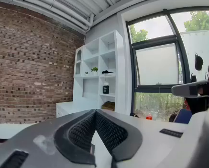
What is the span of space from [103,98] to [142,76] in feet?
2.658

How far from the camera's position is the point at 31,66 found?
81.3 centimetres

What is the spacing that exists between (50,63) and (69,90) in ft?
2.256

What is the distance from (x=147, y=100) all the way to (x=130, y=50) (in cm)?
95.0

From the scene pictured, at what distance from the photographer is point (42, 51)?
3.028ft

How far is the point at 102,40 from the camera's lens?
104.7 cm

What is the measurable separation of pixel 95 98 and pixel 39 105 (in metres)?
1.048

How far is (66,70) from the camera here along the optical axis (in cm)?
136.0

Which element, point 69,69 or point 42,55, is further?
point 69,69

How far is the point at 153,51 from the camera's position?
1157 millimetres

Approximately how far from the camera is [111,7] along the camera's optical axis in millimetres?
1090

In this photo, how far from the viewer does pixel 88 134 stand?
0.093 meters

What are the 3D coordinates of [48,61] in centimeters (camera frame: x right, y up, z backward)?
(-102.0, 39.8, -104.3)

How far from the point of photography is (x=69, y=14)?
0.955m

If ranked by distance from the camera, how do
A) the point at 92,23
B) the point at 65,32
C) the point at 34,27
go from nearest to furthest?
the point at 34,27
the point at 65,32
the point at 92,23

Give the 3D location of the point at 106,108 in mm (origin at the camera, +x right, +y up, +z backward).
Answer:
(34, -318, -930)

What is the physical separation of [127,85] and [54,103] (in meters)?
1.353

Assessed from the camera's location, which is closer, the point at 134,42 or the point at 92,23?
the point at 134,42

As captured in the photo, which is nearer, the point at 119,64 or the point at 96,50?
the point at 119,64

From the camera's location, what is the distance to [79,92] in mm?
1500

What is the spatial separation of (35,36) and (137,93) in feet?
6.983

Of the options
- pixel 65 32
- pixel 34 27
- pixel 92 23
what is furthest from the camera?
pixel 92 23

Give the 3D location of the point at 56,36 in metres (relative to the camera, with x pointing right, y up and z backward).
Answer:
(-0.973, 0.966, -1.080)
